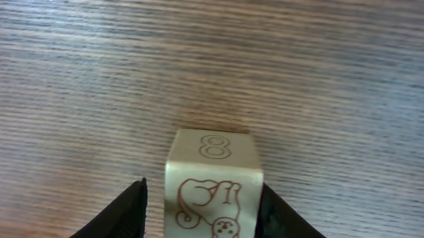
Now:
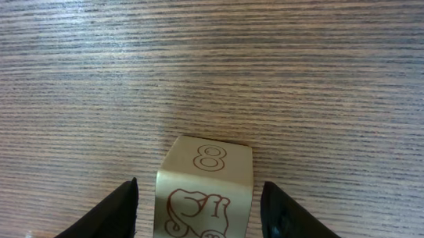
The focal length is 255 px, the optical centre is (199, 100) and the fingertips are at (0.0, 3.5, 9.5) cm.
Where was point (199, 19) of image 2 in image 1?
[177, 14]
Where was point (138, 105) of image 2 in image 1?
[107, 93]
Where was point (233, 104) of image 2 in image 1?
[203, 100]
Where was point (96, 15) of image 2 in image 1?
out of view
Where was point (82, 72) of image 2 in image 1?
[49, 52]
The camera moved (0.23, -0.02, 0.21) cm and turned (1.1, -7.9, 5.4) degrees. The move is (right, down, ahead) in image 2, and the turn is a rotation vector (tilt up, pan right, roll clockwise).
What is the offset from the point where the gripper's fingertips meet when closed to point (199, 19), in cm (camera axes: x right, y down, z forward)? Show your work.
In image 1: (177, 14)
Lens distortion: small
With the camera's turn undone = (177, 14) rotated by (-1.1, 7.9, -5.4) degrees = (205, 21)
Parallax in x = 205 − 199 = 6 px, too small to triangulate
Depth by eye ≈ 9.3 cm
Right of the camera = (x − centre x) × depth ÷ focal length = (199 − 199) × 9.3 ÷ 255 = 0.0 cm
Down from the camera = (y − centre y) × depth ÷ focal length = (19 − 100) × 9.3 ÷ 255 = -3.0 cm
From the fingertips = (right, down, depth) − fingertips = (0.0, -3.0, 9.3) − (0.0, 3.5, 9.5) = (0.0, -6.5, -0.2) cm
Between the fingers? no
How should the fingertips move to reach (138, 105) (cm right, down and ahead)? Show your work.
In image 1: (107, 93)
Lens distortion: small
With the camera's turn undone = (107, 93) rotated by (-1.1, 7.9, -5.4) degrees = (145, 105)
Parallax in x = 145 − 138 = 7 px, too small to triangulate
Depth by eye ≈ 10.7 cm
Right of the camera = (x − centre x) × depth ÷ focal length = (138 − 199) × 10.7 ÷ 255 = -2.6 cm
Down from the camera = (y − centre y) × depth ÷ focal length = (105 − 100) × 10.7 ÷ 255 = 0.2 cm
From the fingertips = (right, down, depth) − fingertips = (-2.6, 0.2, 10.7) − (0.0, 3.5, 9.5) = (-2.6, -3.3, 1.2) cm
Between the fingers? no
